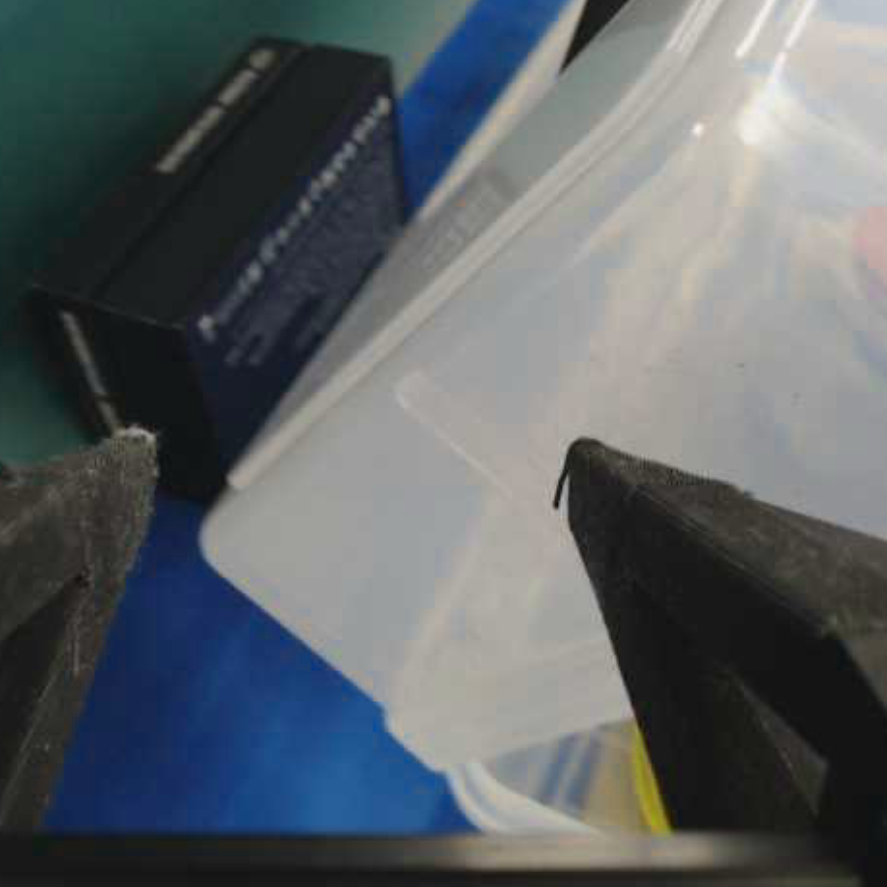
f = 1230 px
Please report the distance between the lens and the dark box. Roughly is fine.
Somewhere near 33 cm.
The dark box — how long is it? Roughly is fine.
Best guess, 14 cm.
